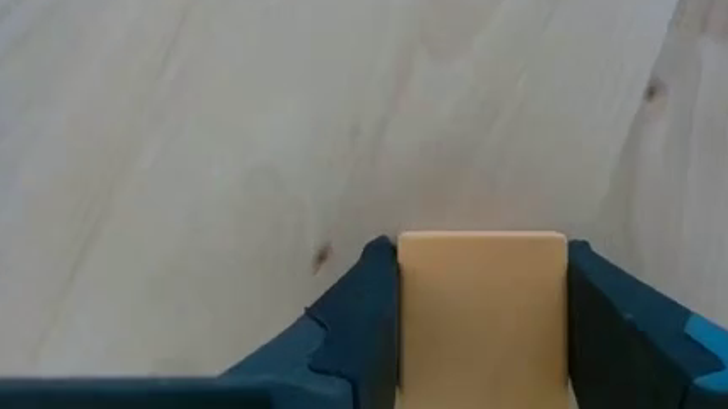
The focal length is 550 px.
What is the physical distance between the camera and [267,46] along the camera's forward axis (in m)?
0.102

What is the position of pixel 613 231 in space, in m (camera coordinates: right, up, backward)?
(0.043, -0.005, -0.092)

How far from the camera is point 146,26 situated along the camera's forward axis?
0.107 m

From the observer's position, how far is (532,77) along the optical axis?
93 mm

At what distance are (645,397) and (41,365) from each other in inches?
4.29

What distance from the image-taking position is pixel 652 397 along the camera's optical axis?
6.3 centimetres

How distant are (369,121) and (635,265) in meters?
0.053

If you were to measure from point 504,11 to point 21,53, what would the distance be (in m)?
0.093

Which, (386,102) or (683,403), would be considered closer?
(683,403)

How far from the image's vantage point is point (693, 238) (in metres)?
0.089

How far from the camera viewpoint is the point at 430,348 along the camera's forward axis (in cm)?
9.5

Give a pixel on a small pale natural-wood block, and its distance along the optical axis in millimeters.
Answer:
(482, 336), 94 millimeters

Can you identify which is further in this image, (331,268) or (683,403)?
(331,268)

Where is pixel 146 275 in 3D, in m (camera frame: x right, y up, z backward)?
(-0.041, -0.013, -0.109)

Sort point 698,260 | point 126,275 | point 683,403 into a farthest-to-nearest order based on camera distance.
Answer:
point 126,275, point 698,260, point 683,403

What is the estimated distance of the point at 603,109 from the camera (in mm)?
91

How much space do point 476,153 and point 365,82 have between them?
2.4 cm

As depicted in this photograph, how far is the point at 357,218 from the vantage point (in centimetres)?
10.0
